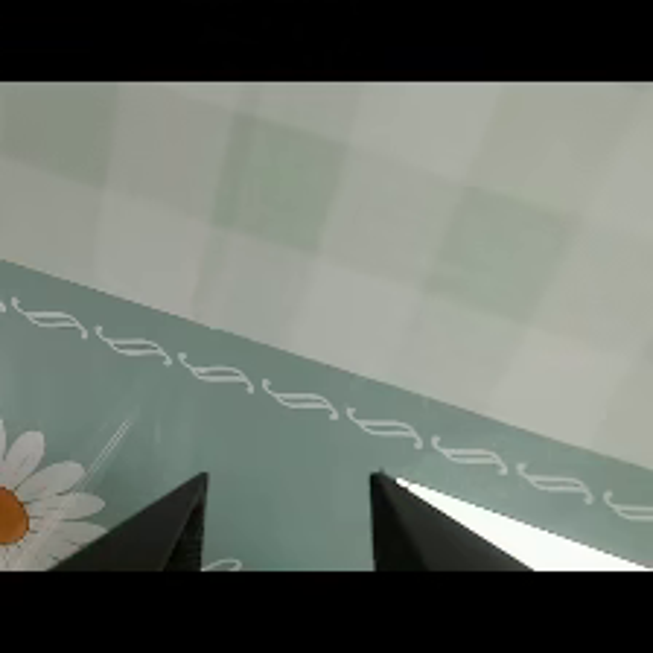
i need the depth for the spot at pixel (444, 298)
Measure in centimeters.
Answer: The spot at pixel (444, 298) sits about 24.0 centimeters away.
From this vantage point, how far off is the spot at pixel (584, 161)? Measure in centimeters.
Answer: The depth is 21.2 centimeters.
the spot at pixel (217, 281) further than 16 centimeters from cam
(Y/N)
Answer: Y
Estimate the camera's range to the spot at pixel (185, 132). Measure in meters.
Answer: Looks like 0.230 meters.
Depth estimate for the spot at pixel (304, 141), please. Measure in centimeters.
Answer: The camera is 22.4 centimeters from the spot at pixel (304, 141).
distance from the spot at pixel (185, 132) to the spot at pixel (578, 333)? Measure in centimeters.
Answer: The distance is about 15.5 centimeters.
